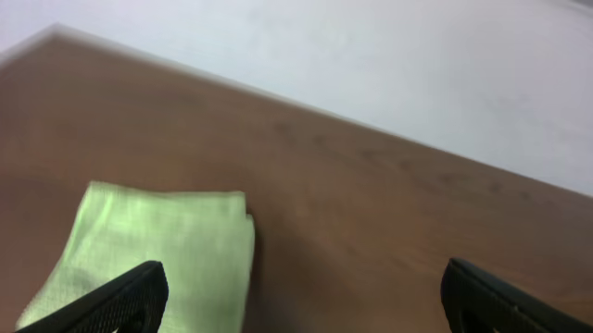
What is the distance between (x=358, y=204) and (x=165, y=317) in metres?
0.380

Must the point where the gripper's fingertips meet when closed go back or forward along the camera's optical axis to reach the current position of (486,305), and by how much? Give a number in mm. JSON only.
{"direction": "back", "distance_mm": 30}

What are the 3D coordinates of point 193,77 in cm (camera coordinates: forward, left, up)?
(68.1, 24.0, 20.5)

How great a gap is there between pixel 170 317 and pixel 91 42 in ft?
2.235

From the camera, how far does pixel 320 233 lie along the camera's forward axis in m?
0.491

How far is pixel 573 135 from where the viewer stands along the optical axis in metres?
0.719

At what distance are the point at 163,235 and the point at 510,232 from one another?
25.94 inches

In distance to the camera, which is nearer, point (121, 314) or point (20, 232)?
point (121, 314)

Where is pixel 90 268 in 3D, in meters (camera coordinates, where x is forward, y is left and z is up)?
(0.263, 0.184, -0.090)

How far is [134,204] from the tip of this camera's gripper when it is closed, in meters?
0.270

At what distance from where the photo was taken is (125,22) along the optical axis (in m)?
0.649

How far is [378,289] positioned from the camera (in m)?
0.451

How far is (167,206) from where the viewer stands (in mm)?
322

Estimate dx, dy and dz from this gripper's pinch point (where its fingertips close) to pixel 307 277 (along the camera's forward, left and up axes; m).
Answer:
(0.339, -0.013, -0.127)

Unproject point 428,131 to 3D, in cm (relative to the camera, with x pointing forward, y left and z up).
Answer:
(74.9, -32.4, 8.8)

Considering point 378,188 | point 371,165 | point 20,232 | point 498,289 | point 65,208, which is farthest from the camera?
point 371,165

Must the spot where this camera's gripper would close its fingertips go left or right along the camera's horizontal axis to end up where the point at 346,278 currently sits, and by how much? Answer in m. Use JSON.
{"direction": "right", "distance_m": 0.072}

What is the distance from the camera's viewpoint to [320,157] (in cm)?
61.3

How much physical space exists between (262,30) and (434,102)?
42.1cm

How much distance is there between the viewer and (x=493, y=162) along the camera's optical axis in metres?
0.791

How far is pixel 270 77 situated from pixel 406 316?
1.807 ft

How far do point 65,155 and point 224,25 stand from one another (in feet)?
1.291

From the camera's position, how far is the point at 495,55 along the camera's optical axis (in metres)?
0.621

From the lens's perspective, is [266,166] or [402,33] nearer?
[266,166]

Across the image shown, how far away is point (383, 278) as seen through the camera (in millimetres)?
466

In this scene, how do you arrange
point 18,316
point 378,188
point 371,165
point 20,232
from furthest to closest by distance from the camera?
1. point 371,165
2. point 378,188
3. point 20,232
4. point 18,316

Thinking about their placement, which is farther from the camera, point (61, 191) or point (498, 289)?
point (61, 191)
